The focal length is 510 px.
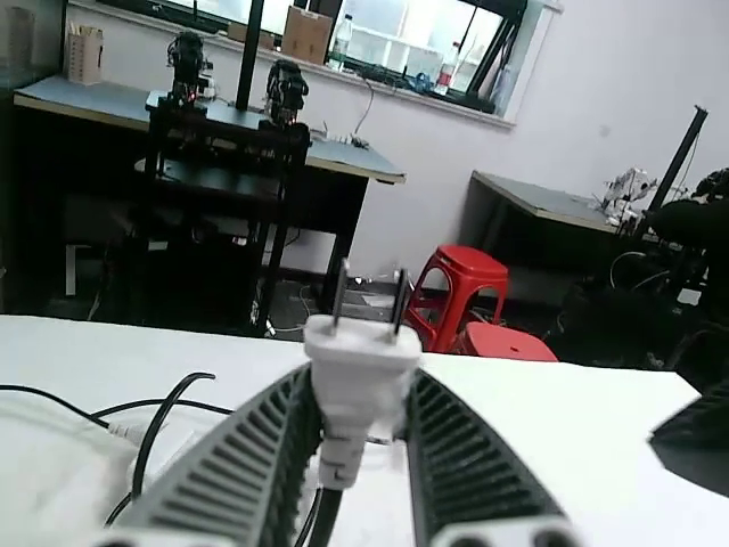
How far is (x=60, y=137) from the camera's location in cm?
154.1

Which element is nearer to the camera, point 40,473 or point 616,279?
point 40,473

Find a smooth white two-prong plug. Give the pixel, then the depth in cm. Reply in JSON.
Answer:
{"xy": [357, 356], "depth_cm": 11.1}

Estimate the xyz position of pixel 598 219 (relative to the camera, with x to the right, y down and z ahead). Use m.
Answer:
(0.996, -0.235, 2.205)

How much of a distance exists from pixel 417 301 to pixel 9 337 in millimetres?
1969

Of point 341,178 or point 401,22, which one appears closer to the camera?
point 341,178

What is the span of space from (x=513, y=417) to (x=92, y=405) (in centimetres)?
39.1

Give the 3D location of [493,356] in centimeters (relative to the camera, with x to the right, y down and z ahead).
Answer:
(35.4, 22.6, 141.9)

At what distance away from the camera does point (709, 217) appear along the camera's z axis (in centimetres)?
186.2

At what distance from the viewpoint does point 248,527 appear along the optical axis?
79 millimetres

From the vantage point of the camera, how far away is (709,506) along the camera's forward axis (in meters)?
0.48

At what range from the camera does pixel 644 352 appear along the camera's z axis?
6.200 ft

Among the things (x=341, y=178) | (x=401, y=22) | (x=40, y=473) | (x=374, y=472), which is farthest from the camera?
(x=401, y=22)

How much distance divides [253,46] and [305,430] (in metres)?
1.49

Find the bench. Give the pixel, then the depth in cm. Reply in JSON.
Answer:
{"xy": [570, 439], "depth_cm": 52.7}

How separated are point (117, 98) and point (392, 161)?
44.84 inches

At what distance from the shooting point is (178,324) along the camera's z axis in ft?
5.12

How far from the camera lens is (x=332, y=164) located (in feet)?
5.51

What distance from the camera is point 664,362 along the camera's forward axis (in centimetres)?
180.5
